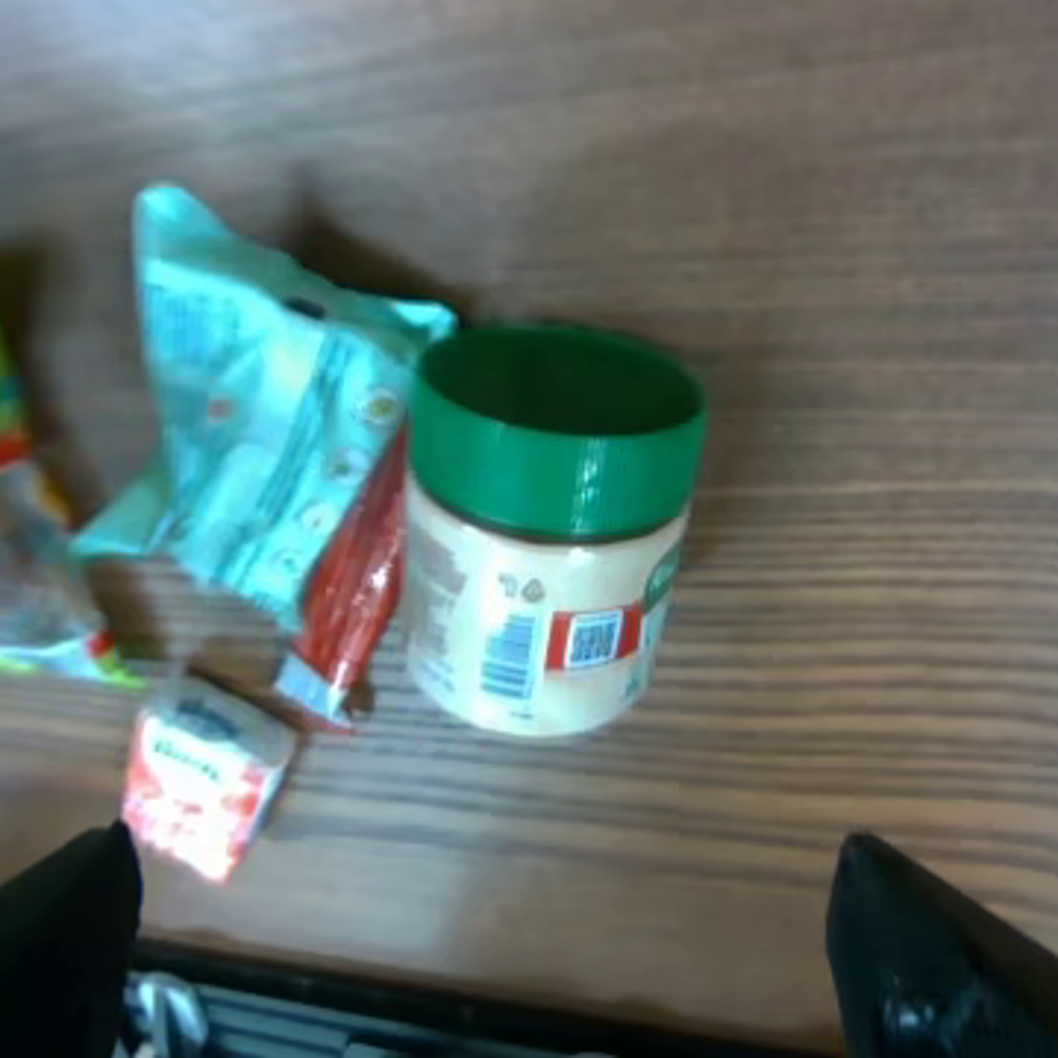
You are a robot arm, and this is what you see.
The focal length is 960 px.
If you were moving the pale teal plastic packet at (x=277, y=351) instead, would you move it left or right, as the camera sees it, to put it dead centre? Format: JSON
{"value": "right"}

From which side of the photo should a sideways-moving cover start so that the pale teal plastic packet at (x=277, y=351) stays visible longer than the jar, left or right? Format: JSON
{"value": "right"}

